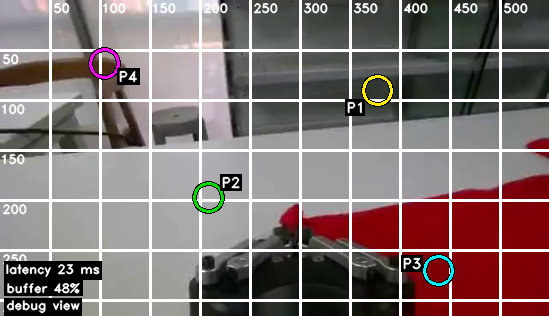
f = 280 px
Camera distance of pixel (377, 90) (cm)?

150.3 cm

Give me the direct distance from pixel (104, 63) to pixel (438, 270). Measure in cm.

151.1 cm

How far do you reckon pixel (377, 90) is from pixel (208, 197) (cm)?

142.2 cm

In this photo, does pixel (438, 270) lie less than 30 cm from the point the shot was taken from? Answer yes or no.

Yes

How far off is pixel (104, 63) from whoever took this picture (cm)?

129.0 cm

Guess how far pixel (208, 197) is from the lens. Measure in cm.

29.0 cm

